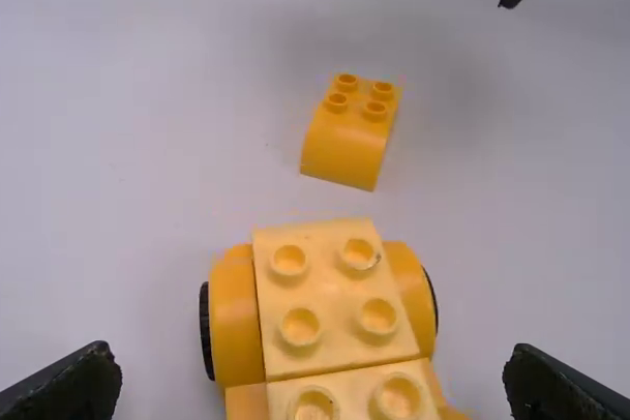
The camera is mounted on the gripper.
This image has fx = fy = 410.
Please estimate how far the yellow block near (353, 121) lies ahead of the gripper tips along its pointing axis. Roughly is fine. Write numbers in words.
ninety-four millimetres
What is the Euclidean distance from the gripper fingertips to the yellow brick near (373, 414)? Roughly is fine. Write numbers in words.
twenty-three millimetres
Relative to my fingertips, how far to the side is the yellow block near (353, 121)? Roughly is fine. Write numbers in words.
eighteen millimetres to the right
